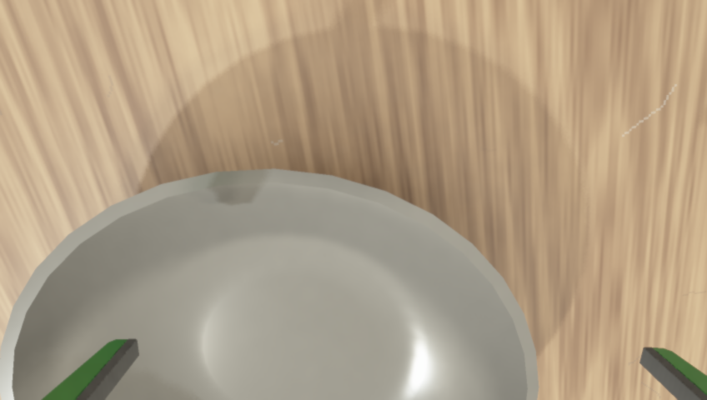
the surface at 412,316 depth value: 130 mm
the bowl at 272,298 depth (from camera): 128 mm
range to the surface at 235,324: 131 mm
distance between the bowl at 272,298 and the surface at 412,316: 44 mm
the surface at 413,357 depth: 136 mm
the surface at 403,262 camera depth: 118 mm
